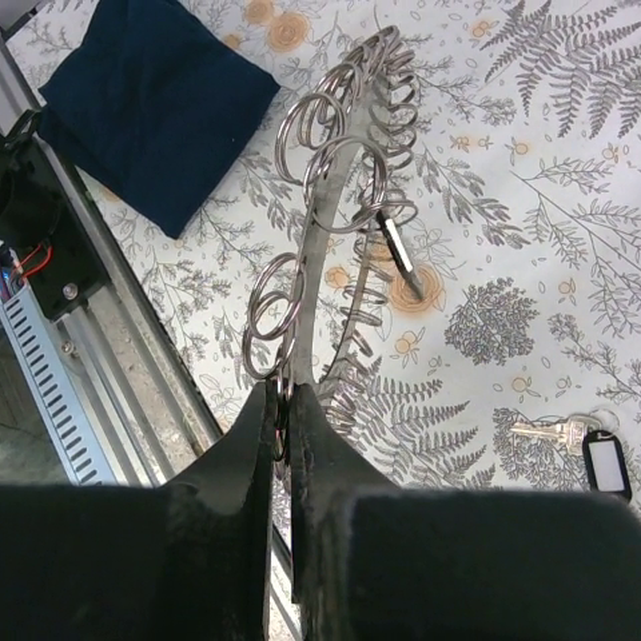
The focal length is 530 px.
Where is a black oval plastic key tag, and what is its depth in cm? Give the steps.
Pixel: (601, 446)
Edge pixels: (586, 471), (625, 462)
Size in the image = √((625 - 586)² + (471 - 462)²) = 40 px
Actual size ≈ 2.3 cm
Distance from the camera = focal length · actual size / size in the image = 530 · 2.3 / 40 = 30.5 cm
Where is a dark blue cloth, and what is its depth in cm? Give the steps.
Pixel: (154, 107)
Edge pixels: (95, 177), (206, 28)
Size in the image = √((206 - 95)² + (177 - 28)²) = 186 px
Actual size ≈ 16.4 cm
Distance from the camera = focal length · actual size / size in the image = 530 · 16.4 / 186 = 46.7 cm
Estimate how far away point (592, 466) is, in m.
0.321
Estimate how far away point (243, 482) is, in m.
0.077
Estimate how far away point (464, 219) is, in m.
0.379
